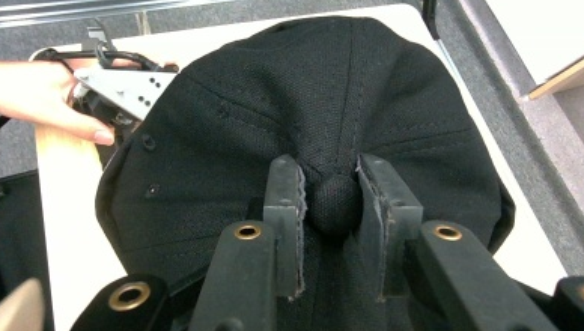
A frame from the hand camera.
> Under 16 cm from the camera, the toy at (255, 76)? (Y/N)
Not found.
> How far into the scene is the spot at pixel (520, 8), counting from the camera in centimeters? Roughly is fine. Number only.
126
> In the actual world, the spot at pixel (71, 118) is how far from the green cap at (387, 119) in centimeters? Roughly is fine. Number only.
Not found.
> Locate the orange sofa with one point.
Not found.
